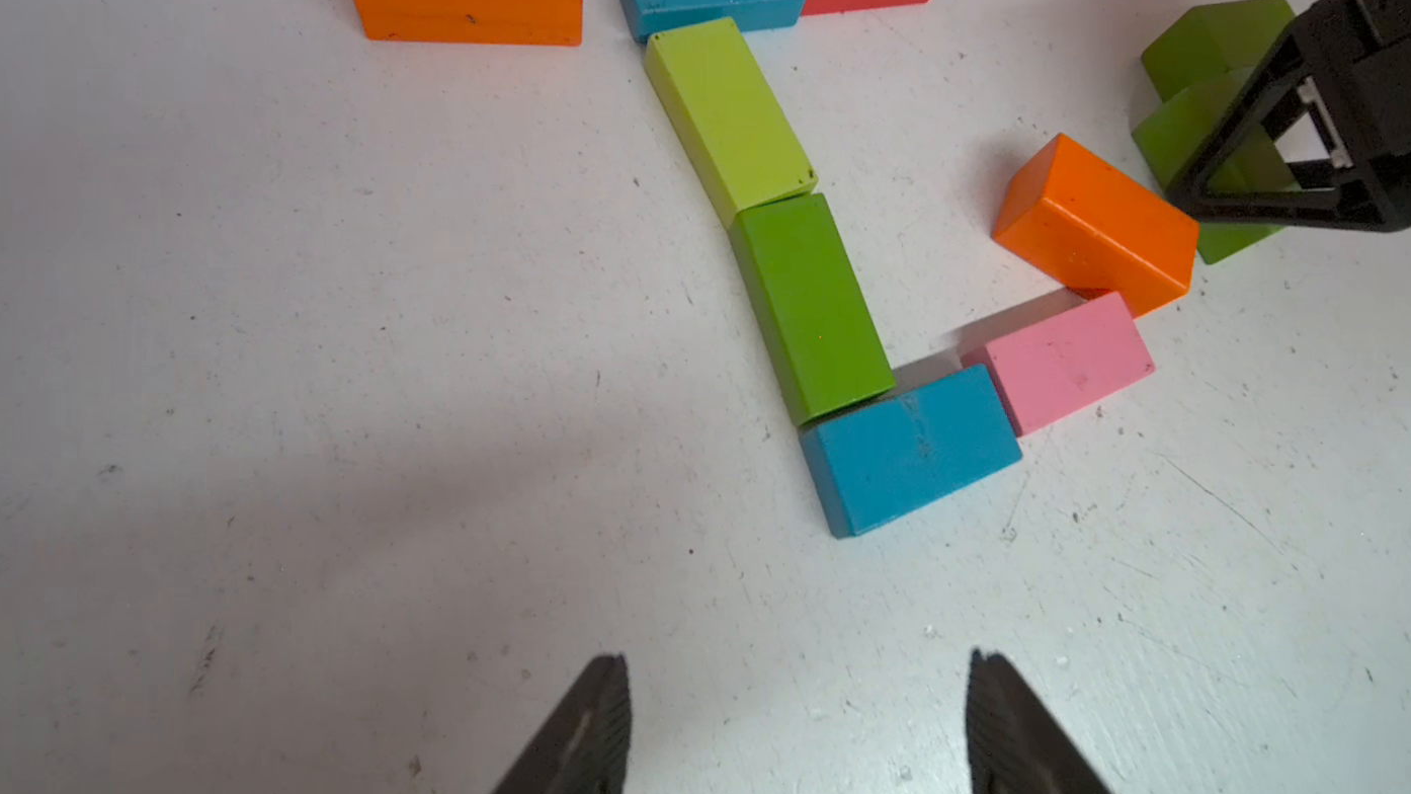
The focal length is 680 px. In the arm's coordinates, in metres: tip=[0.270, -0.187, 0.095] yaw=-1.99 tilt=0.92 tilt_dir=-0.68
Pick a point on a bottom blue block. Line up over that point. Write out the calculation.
Bottom blue block: pixel (913, 449)
Spot straight below the gripper: (685, 663)
Offset right in the image ≈ 0.057 m
Offset up in the image ≈ 0.051 m
Image right, in the arm's axes = (cos(yaw), sin(yaw)) = (cos(-1.99), sin(-1.99)) = (-0.407, -0.913)
Image up, in the arm's axes = (-sin(yaw), cos(yaw)) = (0.913, -0.407)
Move = offset right × image right + offset up × image up = 0.057 × (-0.407, -0.913) + 0.051 × (0.913, -0.407) = (0.023, -0.073) m
New position = tip + move = (0.270, -0.187) + (0.023, -0.073) = (0.293, -0.260) m
Distance to move = √(0.023² + (-0.073)²) = 0.077 m
Already lined up (within 0.02 m)? 0.077 ≥ 0.02, so no
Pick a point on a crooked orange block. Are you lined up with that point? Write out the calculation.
Crooked orange block: pixel (1095, 221)
Spot straight below the gripper: (685, 663)
Offset right in the image ≈ 0.120 m
Offset up in the image ≈ 0.121 m
Image right, in the arm's axes = (cos(yaw), sin(yaw)) = (cos(-1.99), sin(-1.99)) = (-0.407, -0.913)
Image up, in the arm's axes = (-sin(yaw), cos(yaw)) = (0.913, -0.407)
Move = offset right × image right + offset up × image up = 0.120 × (-0.407, -0.913) + 0.121 × (0.913, -0.407) = (0.062, -0.159) m
New position = tip + move = (0.270, -0.187) + (0.062, -0.159) = (0.332, -0.346) m
Distance to move = √(0.062² + (-0.159)²) = 0.171 m
Lined up (within 0.02 m)? 0.171 ≥ 0.02, so no
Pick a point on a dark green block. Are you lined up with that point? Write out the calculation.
Dark green block: pixel (812, 307)
Spot straight below the gripper: (685, 663)
Offset right in the image ≈ 0.028 m
Offset up in the image ≈ 0.087 m
Image right, in the arm's axes = (cos(yaw), sin(yaw)) = (cos(-1.99), sin(-1.99)) = (-0.407, -0.913)
Image up, in the arm's axes = (-sin(yaw), cos(yaw)) = (0.913, -0.407)
Move = offset right × image right + offset up × image up = 0.028 × (-0.407, -0.913) + 0.087 × (0.913, -0.407) = (0.068, -0.061) m
New position = tip + move = (0.270, -0.187) + (0.068, -0.061) = (0.338, -0.248) m
Distance to move = √(0.068² + (-0.061)²) = 0.091 m
Lined up (within 0.02 m)? 0.091 ≥ 0.02, so no
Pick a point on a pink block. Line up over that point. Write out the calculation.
Pink block: pixel (1065, 358)
Spot straight below the gripper: (685, 663)
Offset right in the image ≈ 0.112 m
Offset up in the image ≈ 0.082 m
Image right, in the arm's axes = (cos(yaw), sin(yaw)) = (cos(-1.99), sin(-1.99)) = (-0.407, -0.913)
Image up, in the arm's axes = (-sin(yaw), cos(yaw)) = (0.913, -0.407)
Move = offset right × image right + offset up × image up = 0.112 × (-0.407, -0.913) + 0.082 × (0.913, -0.407) = (0.029, -0.136) m
New position = tip + move = (0.270, -0.187) + (0.029, -0.136) = (0.299, -0.323) m
Distance to move = √(0.029² + (-0.136)²) = 0.139 m
Already lined up (within 0.02 m)? 0.139 ≥ 0.02, so no
